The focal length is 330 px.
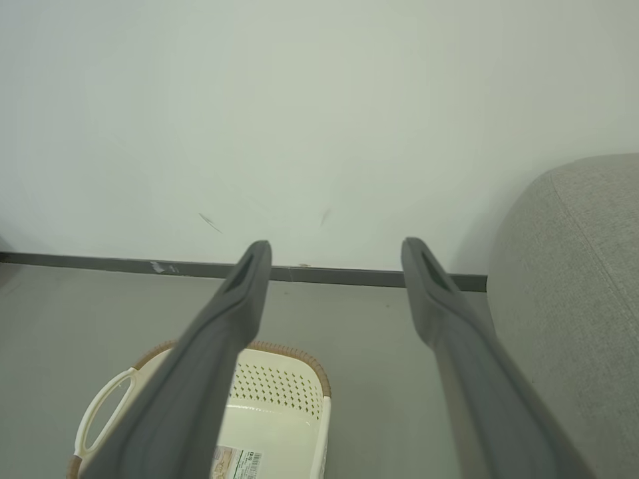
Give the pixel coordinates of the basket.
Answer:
(285, 406)

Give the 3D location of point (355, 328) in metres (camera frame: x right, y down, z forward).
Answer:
(0.068, 0.167, 0.619)

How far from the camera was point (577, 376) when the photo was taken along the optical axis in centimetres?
24.8

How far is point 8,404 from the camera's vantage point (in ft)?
1.918

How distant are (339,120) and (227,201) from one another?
0.270 metres

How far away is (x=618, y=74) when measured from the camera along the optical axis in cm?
35.2

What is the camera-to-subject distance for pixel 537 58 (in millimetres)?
362

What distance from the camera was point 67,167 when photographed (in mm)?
644

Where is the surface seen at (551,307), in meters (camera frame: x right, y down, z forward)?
(0.211, 0.062, 0.297)

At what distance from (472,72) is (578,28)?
109 millimetres

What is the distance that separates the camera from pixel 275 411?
512 millimetres

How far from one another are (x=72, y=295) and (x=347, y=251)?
0.689 metres

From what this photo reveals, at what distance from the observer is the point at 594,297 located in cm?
25.0

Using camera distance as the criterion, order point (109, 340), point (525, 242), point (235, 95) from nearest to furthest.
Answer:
point (525, 242) → point (235, 95) → point (109, 340)

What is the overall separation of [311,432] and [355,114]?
0.459m

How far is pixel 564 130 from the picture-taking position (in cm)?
40.6

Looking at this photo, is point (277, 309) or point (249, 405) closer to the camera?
point (249, 405)

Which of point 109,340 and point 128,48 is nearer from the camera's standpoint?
point 128,48
